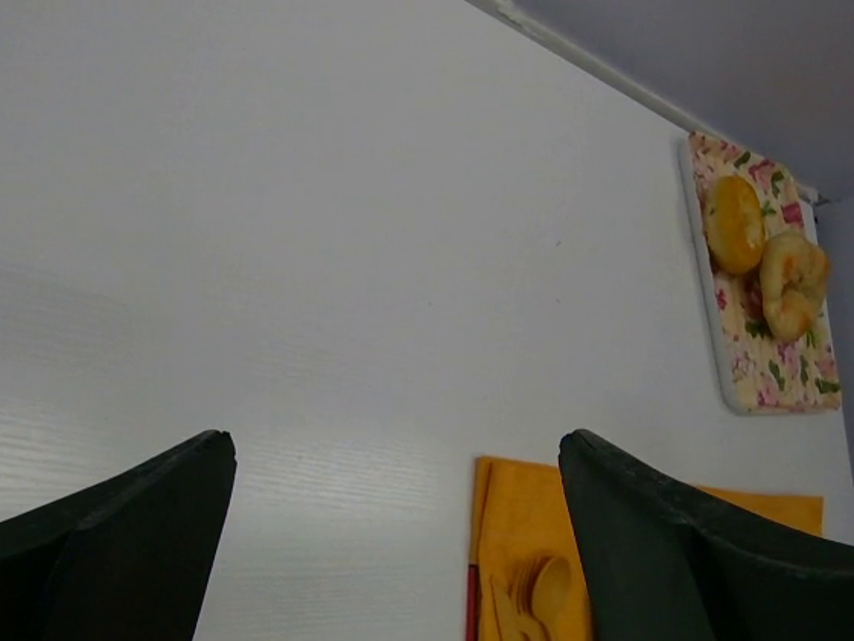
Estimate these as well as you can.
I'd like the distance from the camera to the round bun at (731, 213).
Roughly 56.3 centimeters from the viewpoint.
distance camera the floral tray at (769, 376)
61.0 centimeters.
